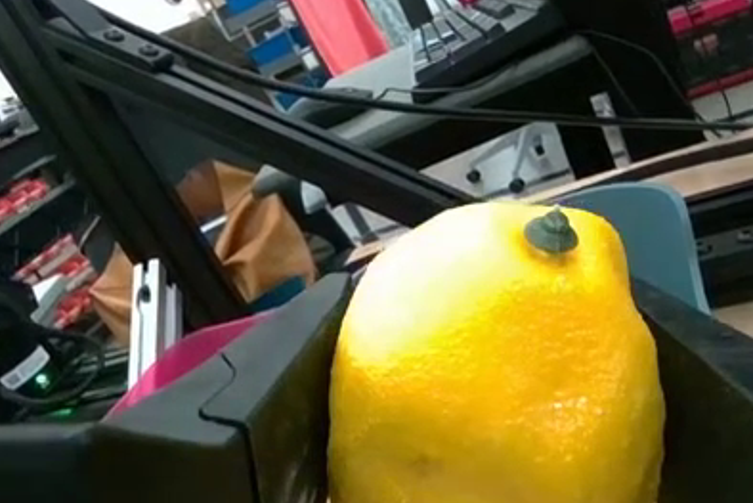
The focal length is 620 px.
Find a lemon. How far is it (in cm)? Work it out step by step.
Location: (495, 440)
Opposite edges: (333, 370), (656, 370)
Apparent size = 656 - 333 = 323 px
Physical size ≈ 4.3 cm
Distance from the camera = focal length · physical size / apparent size = 620 · 4.3 / 323 = 8.3 cm
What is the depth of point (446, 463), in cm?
7.7
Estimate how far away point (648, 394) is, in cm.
8.1
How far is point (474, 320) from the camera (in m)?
0.08
